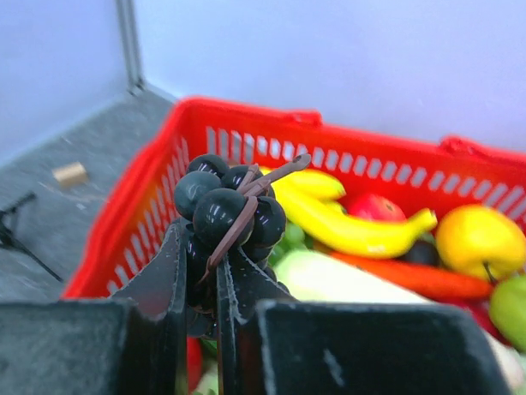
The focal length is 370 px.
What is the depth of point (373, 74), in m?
0.531
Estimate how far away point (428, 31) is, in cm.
45.7
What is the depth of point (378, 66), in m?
0.522
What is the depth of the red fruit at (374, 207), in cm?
37.7
